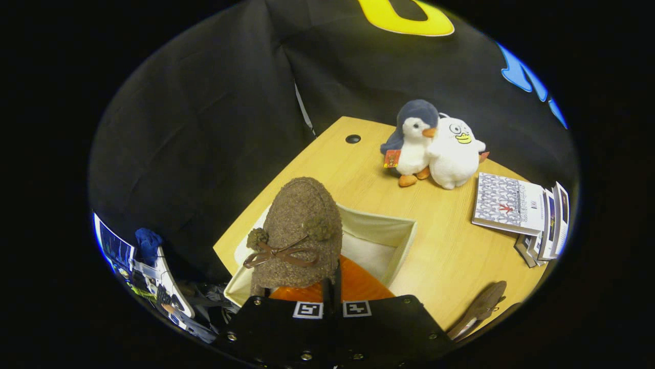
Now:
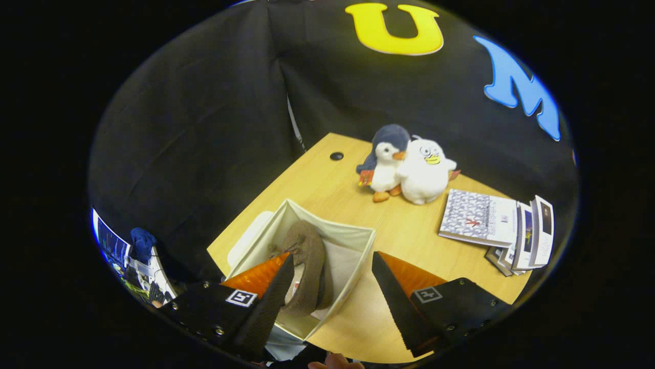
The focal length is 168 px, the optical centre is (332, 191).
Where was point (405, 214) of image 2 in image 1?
[435, 200]
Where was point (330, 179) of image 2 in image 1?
[348, 163]
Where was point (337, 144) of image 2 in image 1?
[353, 127]
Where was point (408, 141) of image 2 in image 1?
[438, 117]
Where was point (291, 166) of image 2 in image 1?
[303, 152]
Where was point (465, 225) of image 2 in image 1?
[499, 211]
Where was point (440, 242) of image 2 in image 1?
[473, 231]
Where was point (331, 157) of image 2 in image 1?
[347, 140]
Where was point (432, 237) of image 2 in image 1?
[465, 225]
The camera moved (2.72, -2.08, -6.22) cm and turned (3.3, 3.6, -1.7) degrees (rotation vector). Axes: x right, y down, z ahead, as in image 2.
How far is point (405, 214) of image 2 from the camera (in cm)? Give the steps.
Match in image 1: (435, 200)
Lens distortion: too large to triangulate
Depth ≈ 43.9 cm
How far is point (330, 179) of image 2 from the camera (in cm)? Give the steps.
Match in image 1: (348, 163)
Lens distortion: small
Corrected for the turn = (348, 163) rotated by (-3.3, -3.6, 1.7) degrees = (338, 173)
Shift in x = 338 - 330 = 8 px, too small to triangulate
Depth ≈ 58.2 cm
